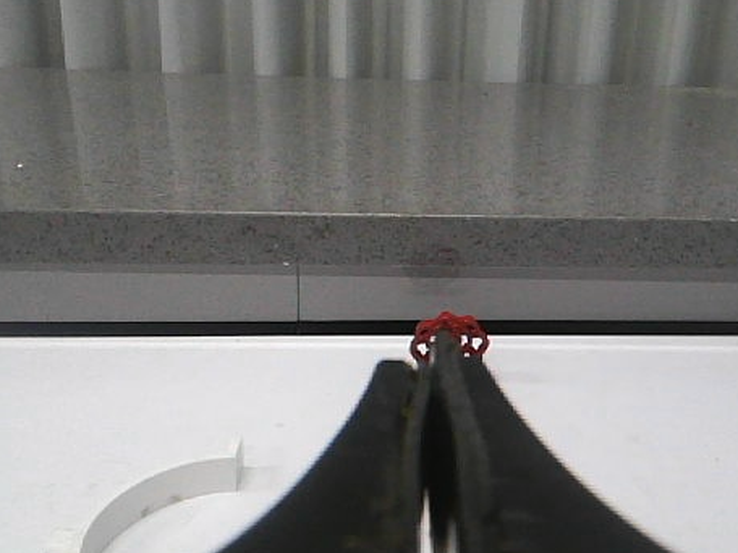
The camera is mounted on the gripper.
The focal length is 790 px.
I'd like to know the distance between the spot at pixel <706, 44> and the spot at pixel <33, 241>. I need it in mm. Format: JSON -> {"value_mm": 933}
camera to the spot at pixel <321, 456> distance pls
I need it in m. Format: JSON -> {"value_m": 0.093}
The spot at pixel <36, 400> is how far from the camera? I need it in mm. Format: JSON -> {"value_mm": 527}
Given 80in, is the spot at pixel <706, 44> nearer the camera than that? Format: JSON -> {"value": true}
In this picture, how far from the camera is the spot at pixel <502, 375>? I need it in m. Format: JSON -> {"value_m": 0.546}
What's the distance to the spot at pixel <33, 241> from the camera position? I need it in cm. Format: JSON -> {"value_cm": 58.0}
